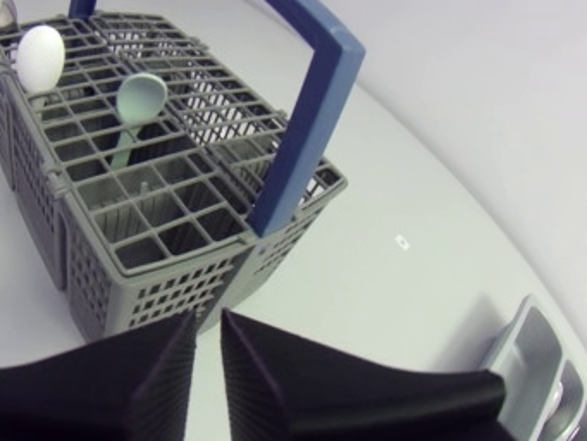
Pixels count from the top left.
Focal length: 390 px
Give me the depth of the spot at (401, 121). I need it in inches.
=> 26.3in
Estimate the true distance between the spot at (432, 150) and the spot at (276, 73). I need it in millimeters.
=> 297mm
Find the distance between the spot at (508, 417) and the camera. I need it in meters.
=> 0.321m
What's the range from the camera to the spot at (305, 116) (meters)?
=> 0.135m
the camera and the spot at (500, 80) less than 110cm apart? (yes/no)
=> yes
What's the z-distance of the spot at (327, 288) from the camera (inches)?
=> 13.1in
